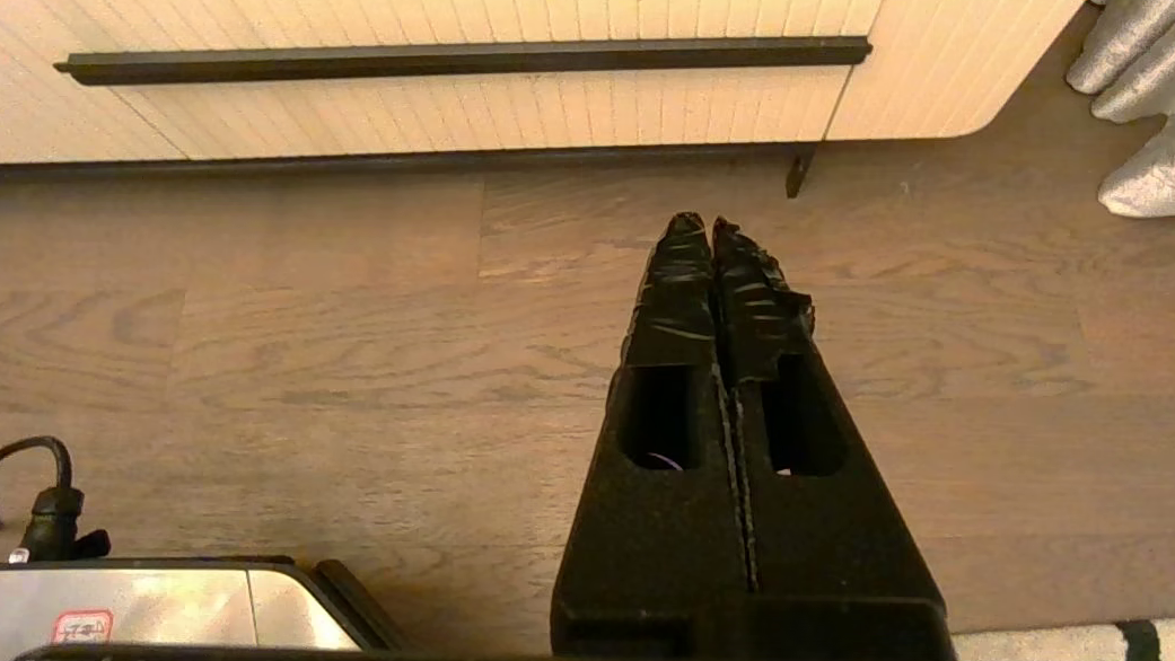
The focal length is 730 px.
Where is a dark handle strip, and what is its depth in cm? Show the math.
Location: (824, 51)
Endpoints: (58, 70), (869, 50)
Apparent size = √((869 - 58)² + (70 - 50)²) = 811 px
Real size ≈ 59.9 cm
Depth = focal length × real size / apparent size = 730 × 59.9 / 811 = 53.9 cm
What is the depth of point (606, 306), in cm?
75.6
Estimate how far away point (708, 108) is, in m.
0.63
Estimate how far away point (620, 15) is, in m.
0.51
